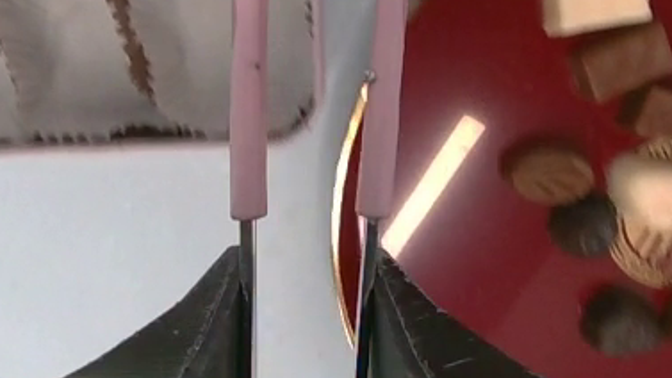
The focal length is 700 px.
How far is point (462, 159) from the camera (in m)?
0.288
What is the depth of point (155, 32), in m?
0.249
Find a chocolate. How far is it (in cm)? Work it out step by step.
Location: (619, 61)
Opposite edges: (609, 30), (633, 88)
Size in the image = sqrt((633 - 609)^2 + (88 - 30)^2) = 63 px
Real size: about 2.4 cm
Distance = focal length * real size / size in the image = 700 * 2.4 / 63 = 26.7 cm
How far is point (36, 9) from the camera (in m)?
0.253
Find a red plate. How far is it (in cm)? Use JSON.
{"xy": [480, 61], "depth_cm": 27.6}
